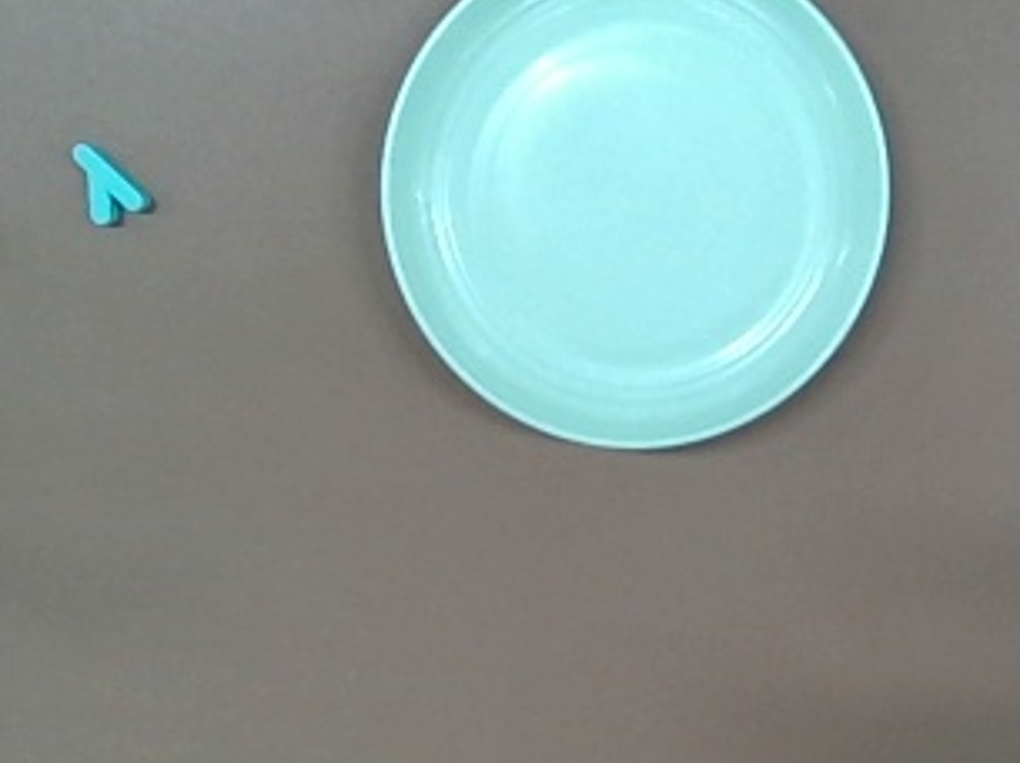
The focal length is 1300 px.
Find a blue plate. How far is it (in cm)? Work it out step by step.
Location: (633, 145)
Edge pixels: (382, 190), (887, 190)
Size in pixels = 887 - 382 = 505 px
Real size ~ 19.9 cm
Distance from the camera = focal length * real size / size in pixels = 1300 * 19.9 / 505 = 51.2 cm
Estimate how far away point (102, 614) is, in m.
0.579
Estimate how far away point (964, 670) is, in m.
0.571
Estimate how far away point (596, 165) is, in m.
0.522
